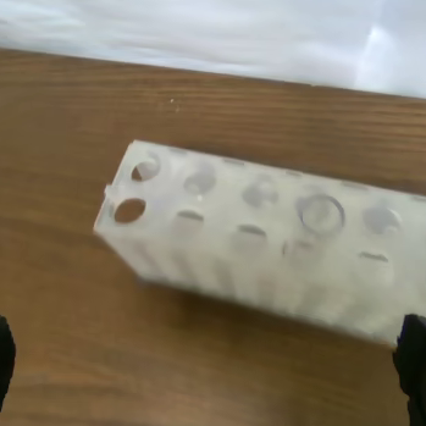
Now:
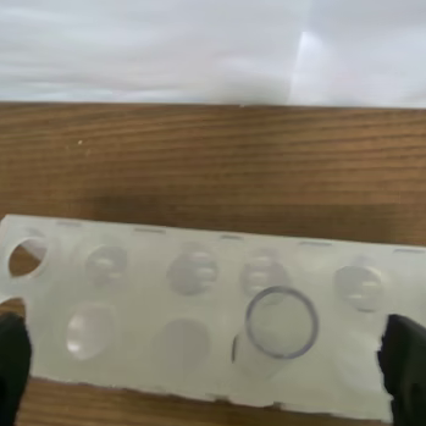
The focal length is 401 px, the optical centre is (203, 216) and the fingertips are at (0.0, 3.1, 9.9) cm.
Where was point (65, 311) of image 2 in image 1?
[170, 210]
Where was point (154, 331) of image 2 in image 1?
[229, 231]
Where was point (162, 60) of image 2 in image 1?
[250, 40]
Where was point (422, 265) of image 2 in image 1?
out of view
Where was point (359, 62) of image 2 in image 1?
[419, 58]
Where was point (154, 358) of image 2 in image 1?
[227, 248]
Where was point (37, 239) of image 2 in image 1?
[151, 162]
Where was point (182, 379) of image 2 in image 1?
[245, 262]
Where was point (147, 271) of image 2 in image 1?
[228, 190]
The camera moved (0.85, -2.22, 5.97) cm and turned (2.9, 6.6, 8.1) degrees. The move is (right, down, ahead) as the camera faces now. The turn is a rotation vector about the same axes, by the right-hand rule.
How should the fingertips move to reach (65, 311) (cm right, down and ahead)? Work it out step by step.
In image 1: (170, 210)
Lens distortion: small
With the camera's turn undone = (170, 210) rotated by (-2.9, -6.6, -8.1) degrees = (124, 238)
Parallax in y = 238 - 311 = -73 px
Pixels from centre = 238 - 216 = 22 px
Depth = (focal length · move down - pixels from centre · move ahead) / parallax = (401 · (-2.22) - 22 · 5.97) / (-73) = (-890.22 - 131.34) / (-73) = -1021.56 / (-73) = 14.0 cm
Right of the camera = (x - centre x) · depth / focal length = (65 - 203) · 14.0 / 401 = -4.8 cm
Down from the camera = (y - centre y) · depth / focal length = (311 - 216) · 14.0 / 401 = 3.3 cm
Offset = (right, down, depth) - fingertips = (-4.8, 3.3, 14.0) - (0.0, 3.1, 9.9) = (-4.8, 0.2, 4.1) cm
Would the fingertips close on that exact spot? no
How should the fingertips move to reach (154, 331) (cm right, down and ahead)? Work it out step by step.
In image 1: (229, 231)
Lens distortion: small
With the camera's turn undone = (229, 231) rotated by (-2.9, -6.6, -8.1) degrees = (186, 251)
Parallax in y = 251 - 331 = -80 px
Pixels from centre = 251 - 216 = 35 px
Depth = (focal length · move down - pixels from centre · move ahead) / parallax = (401 · (-2.22) - 35 · 5.97) / (-80) = (-890.22 - 208.95) / (-80) = -1099.17 / (-80) = 13.7 cm
Right of the camera = (x - centre x) · depth / focal length = (154 - 203) · 13.7 / 401 = -1.7 cm
Down from the camera = (y - centre y) · depth / focal length = (331 - 216) · 13.7 / 401 = 3.9 cm
Offset = (right, down, depth) - fingertips = (-1.7, 3.9, 13.7) - (0.0, 3.1, 9.9) = (-1.7, 0.8, 3.8) cm
Would the fingertips close on that exact spot? no
